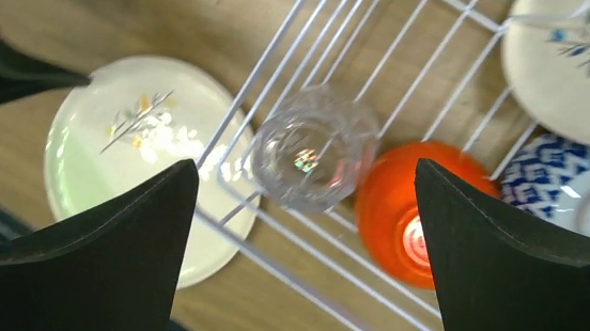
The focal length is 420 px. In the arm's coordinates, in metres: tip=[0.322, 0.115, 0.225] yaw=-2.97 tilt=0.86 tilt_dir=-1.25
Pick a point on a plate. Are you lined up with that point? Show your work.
Plate: at (584, 74)
Where the gripper would land, going straight down: (340, 141)
Gap right in the picture ≈ 0.158 m
Gap up in the picture ≈ 0.041 m
Picture right, in the arm's axes = (cos(yaw), sin(yaw)) = (cos(-2.97), sin(-2.97)) = (-0.985, -0.171)
Picture up, in the arm's axes = (-sin(yaw), cos(yaw)) = (0.171, -0.985)
Move = gap right · picture right + gap up · picture up = 0.158 · (-0.985, -0.171) + 0.041 · (0.171, -0.985) = (-0.149, -0.067) m
Goal = tip + move = (0.322, 0.115) + (-0.149, -0.067) = (0.173, 0.048) m
Distance to move = √((-0.149)² + (-0.067)²) = 0.163 m
Lined up (within 0.02 m)? 0.163 ≥ 0.02, so no
